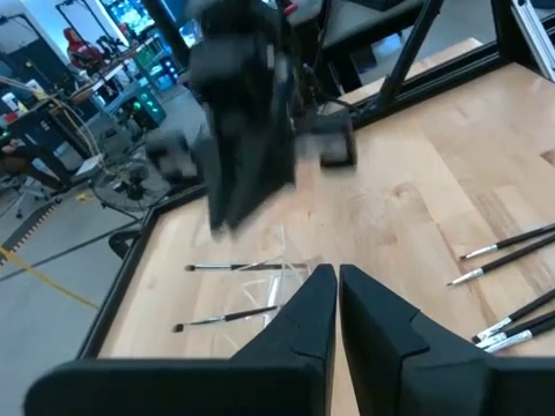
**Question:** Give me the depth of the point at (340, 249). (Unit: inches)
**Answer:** approximately 18.2 in

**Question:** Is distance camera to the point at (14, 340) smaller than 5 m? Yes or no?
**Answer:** yes

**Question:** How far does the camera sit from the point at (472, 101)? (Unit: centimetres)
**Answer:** approximately 56.7 cm

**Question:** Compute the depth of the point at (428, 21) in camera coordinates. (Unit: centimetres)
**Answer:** approximately 57.7 cm

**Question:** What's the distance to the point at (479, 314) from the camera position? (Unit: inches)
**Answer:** approximately 12.5 in

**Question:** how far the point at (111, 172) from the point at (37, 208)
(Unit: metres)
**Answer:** approximately 2.311 m

